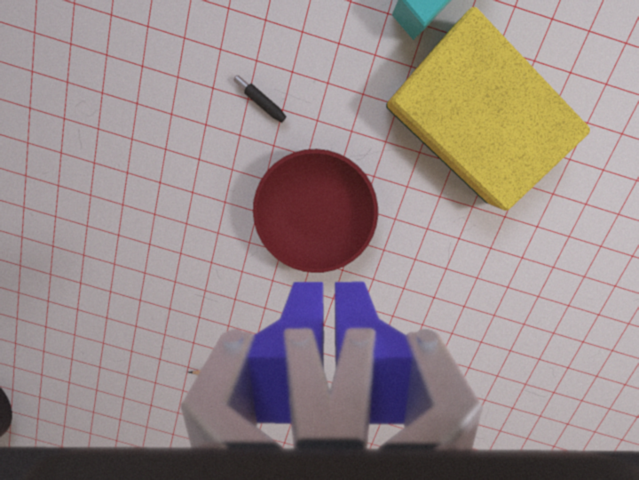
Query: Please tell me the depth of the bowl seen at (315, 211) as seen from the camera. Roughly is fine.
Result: The bowl seen at (315, 211) has a depth from the camera of 27 cm.
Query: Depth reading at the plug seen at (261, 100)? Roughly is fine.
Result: In camera coordinates, the plug seen at (261, 100) has a depth of 24 cm.
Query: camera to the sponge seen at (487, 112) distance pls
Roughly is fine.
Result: From where the picture was taken, the sponge seen at (487, 112) is about 22 cm away.
